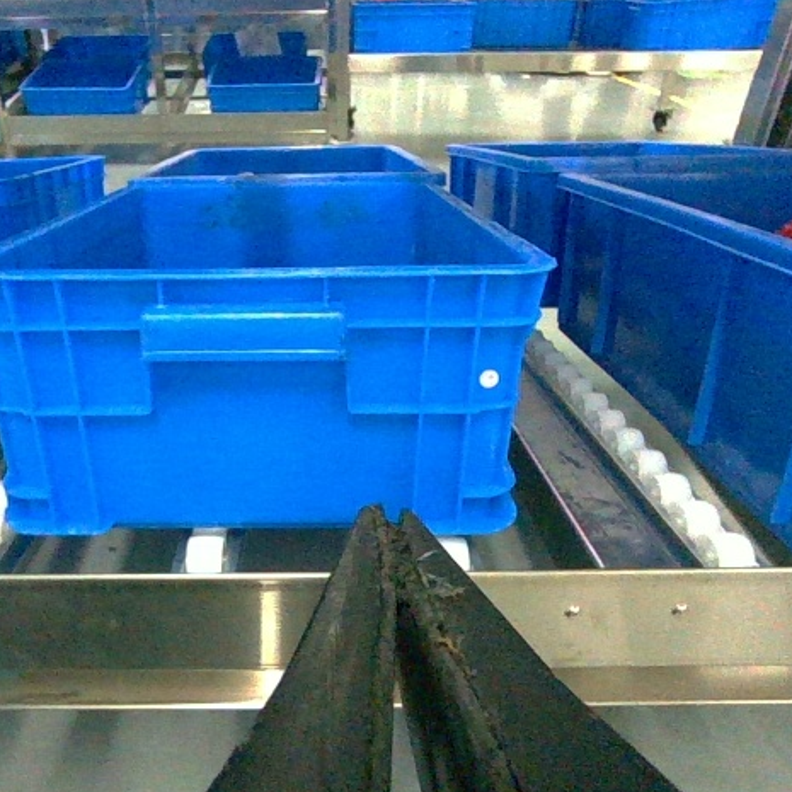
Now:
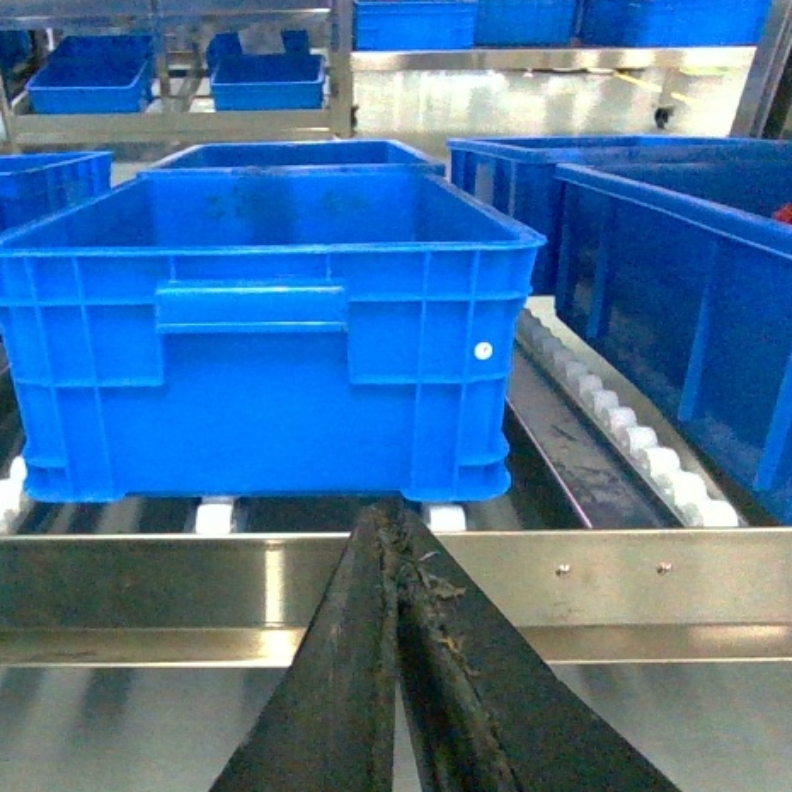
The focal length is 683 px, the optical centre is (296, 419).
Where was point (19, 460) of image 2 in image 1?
[1, 488]
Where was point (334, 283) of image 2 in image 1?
[332, 309]
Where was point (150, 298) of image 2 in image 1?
[136, 324]
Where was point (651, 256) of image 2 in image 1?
[660, 272]
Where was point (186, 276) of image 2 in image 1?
[174, 301]
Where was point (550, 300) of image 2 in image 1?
[553, 312]
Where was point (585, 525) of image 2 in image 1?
[596, 564]
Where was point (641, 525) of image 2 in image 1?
[654, 563]
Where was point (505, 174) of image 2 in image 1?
[506, 183]
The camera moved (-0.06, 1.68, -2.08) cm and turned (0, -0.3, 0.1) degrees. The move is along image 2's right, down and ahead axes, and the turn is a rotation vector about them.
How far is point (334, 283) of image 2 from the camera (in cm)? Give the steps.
Match in image 1: (332, 309)
Lens distortion: small
With the camera's turn undone = (332, 309) rotated by (0, 0.3, -0.1) degrees = (335, 309)
Parallax in y = 309 - 283 = 26 px
Pixels from centre = 309 - 419 = -110 px
Depth = (focal length * move down - pixels from centre * move ahead) / parallax = (683 * 1.68 - (-110) * (-2.08)) / 26 = (1147.44 - 228.8) / 26 = 918.64 / 26 = 35.3 cm
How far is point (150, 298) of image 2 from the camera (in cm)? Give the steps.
Match in image 1: (136, 324)
Lens distortion: small
With the camera's turn undone = (136, 324) rotated by (0, 0.3, -0.1) degrees = (140, 324)
Parallax in y = 324 - 298 = 26 px
Pixels from centre = 324 - 419 = -95 px
Depth = (focal length * move down - pixels from centre * move ahead) / parallax = (683 * 1.68 - (-95) * (-2.08)) / 26 = (1147.44 - 197.6) / 26 = 949.84 / 26 = 36.5 cm
